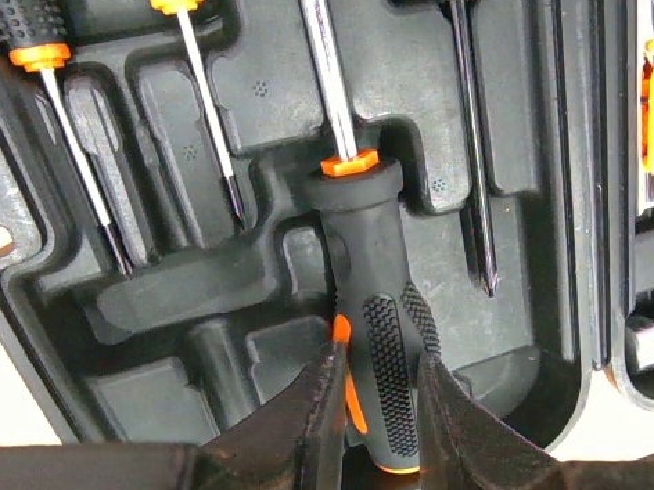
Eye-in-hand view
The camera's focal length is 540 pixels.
If the camera image were accidentally flipped horizontally twice, which side of the gripper would the black ribbed handle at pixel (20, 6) be on, left or right? Answer: left
Is the black ribbed handle's pixel x-coordinate greater than half the image width? Answer: no
